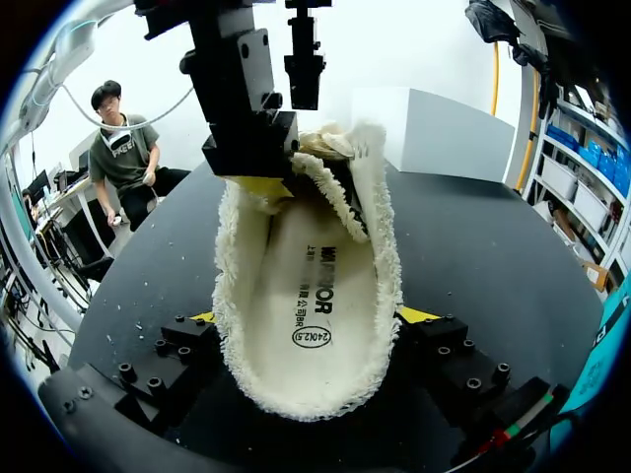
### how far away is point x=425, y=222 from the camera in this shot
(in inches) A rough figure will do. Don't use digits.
Eight inches

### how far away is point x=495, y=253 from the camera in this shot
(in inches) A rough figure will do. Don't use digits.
Six inches

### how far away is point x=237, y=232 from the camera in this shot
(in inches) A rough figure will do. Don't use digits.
Four inches

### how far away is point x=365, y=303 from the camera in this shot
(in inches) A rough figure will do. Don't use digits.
Four inches

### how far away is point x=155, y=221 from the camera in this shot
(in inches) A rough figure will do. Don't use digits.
Eight inches

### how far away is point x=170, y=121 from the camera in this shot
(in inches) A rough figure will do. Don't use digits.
Forty-four inches

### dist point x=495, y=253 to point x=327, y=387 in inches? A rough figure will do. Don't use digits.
Eight inches

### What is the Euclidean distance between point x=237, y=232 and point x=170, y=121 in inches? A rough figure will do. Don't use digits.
Sixty-nine inches

